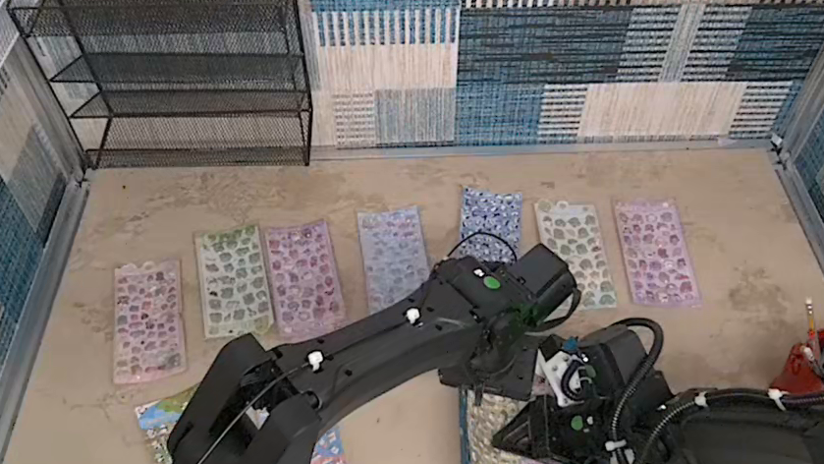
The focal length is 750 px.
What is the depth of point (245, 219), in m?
1.150
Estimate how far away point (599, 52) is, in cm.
113.8
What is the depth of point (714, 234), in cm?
111.8
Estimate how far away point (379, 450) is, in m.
0.918
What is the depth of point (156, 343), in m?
1.011
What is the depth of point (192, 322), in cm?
102.4
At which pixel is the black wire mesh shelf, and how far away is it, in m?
(154, 52), 1.120 m
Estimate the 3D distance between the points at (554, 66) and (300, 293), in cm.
52.1
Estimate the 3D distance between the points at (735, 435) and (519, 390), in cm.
23.6
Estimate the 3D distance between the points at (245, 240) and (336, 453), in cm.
36.9
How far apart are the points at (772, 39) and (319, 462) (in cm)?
89.1
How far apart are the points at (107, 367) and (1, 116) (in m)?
0.393
